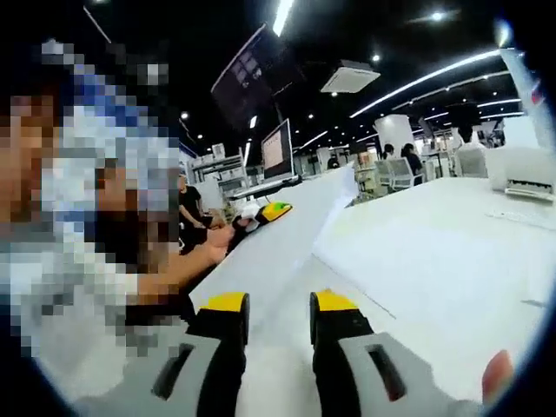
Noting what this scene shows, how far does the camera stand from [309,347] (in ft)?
0.43

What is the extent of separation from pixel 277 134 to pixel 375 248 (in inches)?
26.54

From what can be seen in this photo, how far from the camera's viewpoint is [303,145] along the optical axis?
5.03 metres

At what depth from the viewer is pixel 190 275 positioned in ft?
1.10

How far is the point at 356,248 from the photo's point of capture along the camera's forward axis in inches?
12.21

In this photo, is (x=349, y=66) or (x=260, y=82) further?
(x=349, y=66)

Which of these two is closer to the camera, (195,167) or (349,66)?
(349,66)

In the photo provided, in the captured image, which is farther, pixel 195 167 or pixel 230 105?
pixel 195 167

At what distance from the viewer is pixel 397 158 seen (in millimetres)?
2525

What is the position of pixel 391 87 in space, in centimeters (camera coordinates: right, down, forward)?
(272.7, -298.8, 302.8)

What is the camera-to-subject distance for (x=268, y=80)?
2.111 feet

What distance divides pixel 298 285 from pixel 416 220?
12.53 inches

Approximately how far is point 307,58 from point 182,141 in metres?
3.29

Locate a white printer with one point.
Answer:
[522,177]

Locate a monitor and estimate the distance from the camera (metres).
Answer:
[279,148], 0.787 metres

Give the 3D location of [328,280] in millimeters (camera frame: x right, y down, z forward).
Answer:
(71, 98, 239)

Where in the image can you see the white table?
(434, 252)

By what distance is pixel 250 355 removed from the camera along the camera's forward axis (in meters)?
0.13

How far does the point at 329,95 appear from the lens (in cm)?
361.0

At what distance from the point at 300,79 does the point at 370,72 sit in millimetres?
2960
